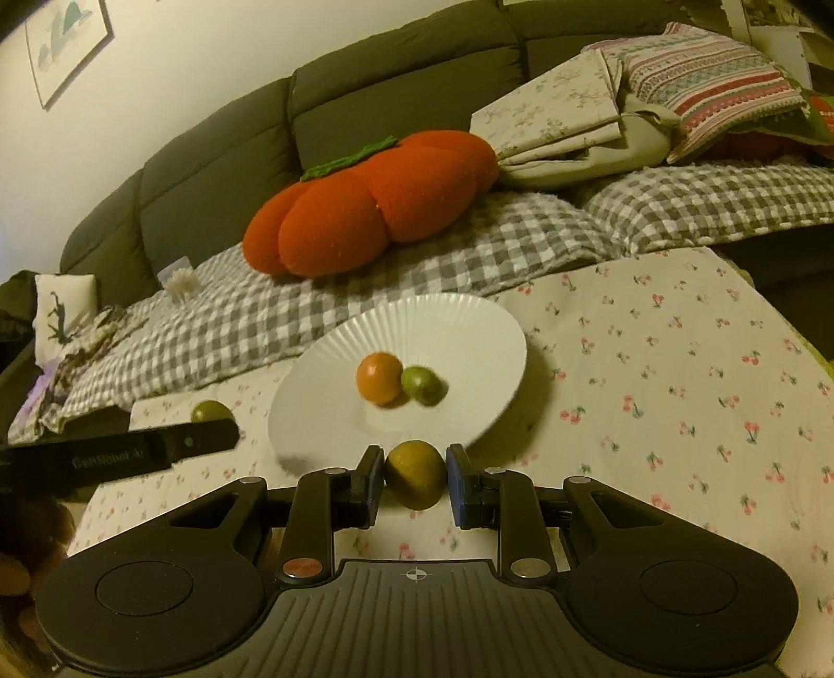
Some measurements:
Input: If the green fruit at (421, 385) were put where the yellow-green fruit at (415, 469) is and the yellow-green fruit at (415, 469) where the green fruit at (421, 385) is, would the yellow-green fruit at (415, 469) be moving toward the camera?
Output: no
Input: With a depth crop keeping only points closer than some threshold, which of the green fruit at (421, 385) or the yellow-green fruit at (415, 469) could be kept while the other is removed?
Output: the yellow-green fruit
